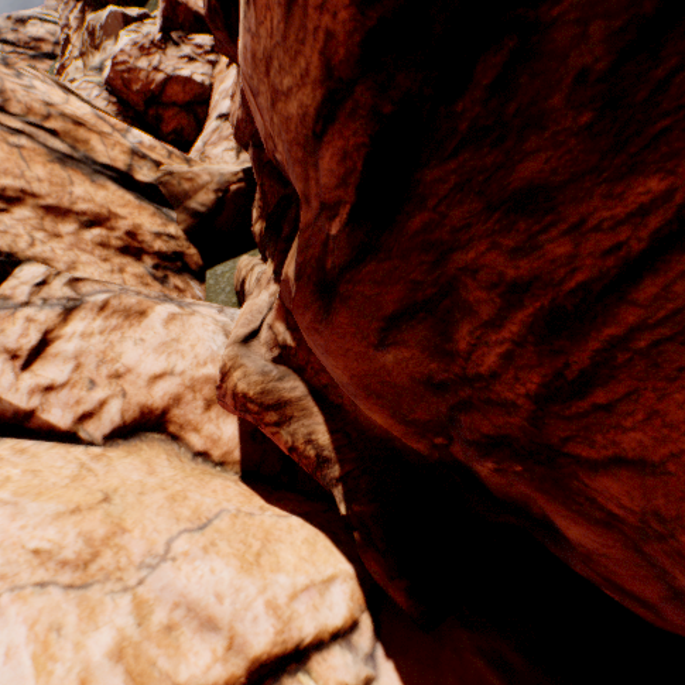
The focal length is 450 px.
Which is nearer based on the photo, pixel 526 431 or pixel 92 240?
pixel 526 431

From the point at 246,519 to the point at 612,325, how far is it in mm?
7072

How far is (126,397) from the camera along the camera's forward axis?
36.8 ft

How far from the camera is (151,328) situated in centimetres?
1217

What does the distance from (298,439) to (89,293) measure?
8.34 meters

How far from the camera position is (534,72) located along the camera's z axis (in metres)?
3.69

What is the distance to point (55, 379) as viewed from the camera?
11.4 m

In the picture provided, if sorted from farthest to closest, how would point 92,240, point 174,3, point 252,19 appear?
1. point 174,3
2. point 92,240
3. point 252,19

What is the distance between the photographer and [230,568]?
7.25m

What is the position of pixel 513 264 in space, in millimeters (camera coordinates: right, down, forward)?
(1360, -603, 3598)

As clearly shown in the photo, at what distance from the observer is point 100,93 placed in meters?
32.0

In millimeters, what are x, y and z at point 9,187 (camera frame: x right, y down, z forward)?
(-10572, -4854, 15294)

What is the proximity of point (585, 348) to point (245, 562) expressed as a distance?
641 centimetres

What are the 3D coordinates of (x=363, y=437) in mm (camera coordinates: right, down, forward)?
(351, 1561, 7240)

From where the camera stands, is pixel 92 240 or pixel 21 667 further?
pixel 92 240

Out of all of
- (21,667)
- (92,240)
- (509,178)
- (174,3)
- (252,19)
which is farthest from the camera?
(174,3)

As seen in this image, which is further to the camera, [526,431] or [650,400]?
[526,431]

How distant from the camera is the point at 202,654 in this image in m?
6.11

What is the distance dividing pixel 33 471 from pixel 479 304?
10.00 m

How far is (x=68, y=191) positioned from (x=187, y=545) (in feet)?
47.4

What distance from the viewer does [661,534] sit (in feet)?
10.1

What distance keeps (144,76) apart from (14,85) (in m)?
14.2

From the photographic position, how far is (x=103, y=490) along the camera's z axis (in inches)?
342
